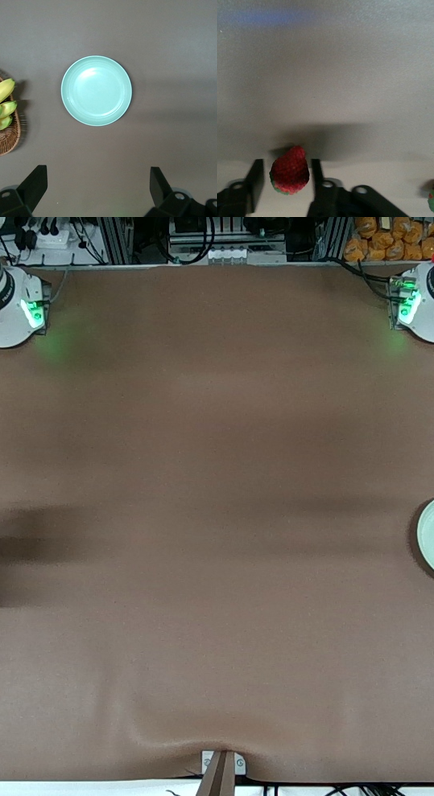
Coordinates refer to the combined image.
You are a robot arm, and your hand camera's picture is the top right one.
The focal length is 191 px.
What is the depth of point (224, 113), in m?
0.142
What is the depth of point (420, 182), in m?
0.173
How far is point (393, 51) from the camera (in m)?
0.110
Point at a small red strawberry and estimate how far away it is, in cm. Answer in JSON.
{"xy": [289, 170], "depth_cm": 14.3}
